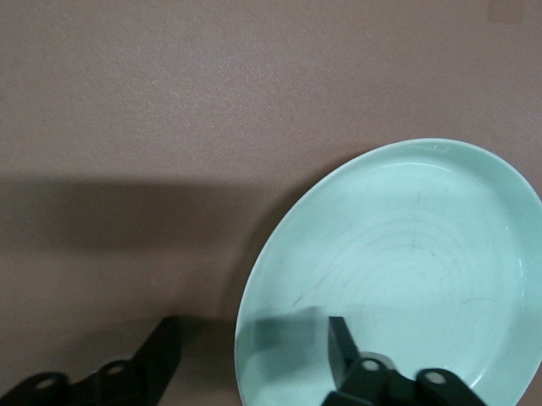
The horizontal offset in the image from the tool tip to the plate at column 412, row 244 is 0.08 meters right.
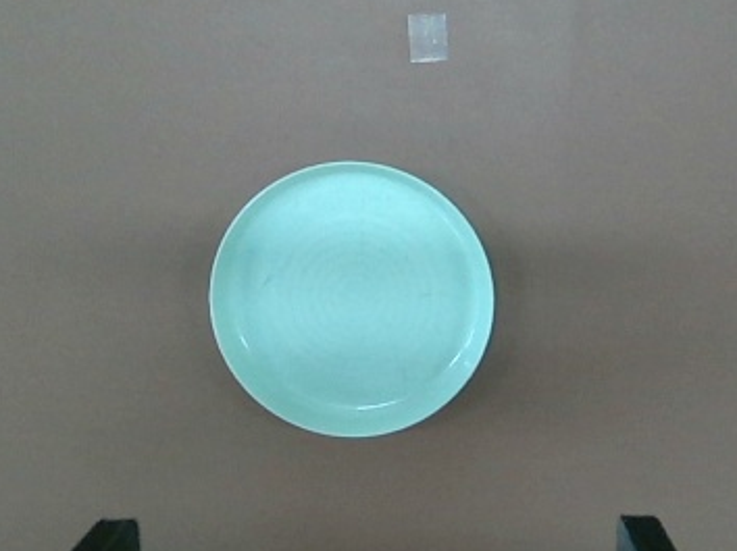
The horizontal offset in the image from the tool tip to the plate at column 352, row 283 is 0.04 meters left.
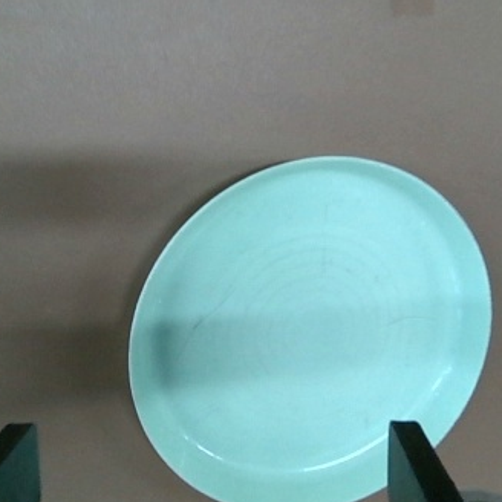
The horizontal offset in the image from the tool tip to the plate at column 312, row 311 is 0.04 meters right.
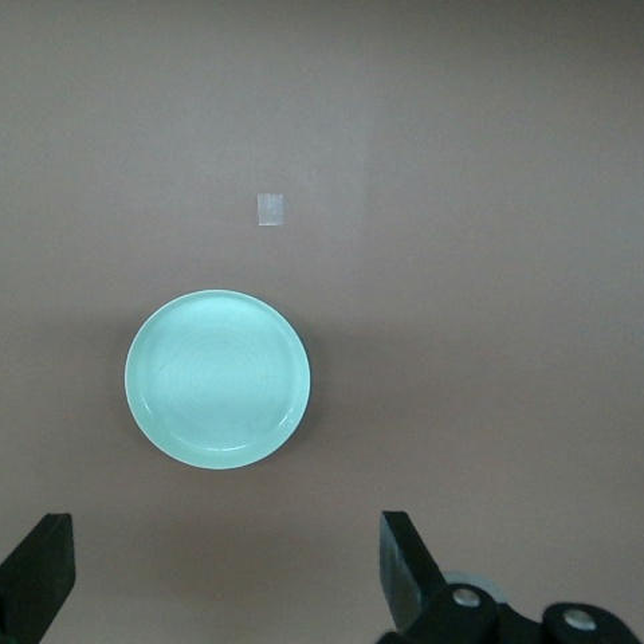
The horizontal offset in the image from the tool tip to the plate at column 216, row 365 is 0.03 meters left.
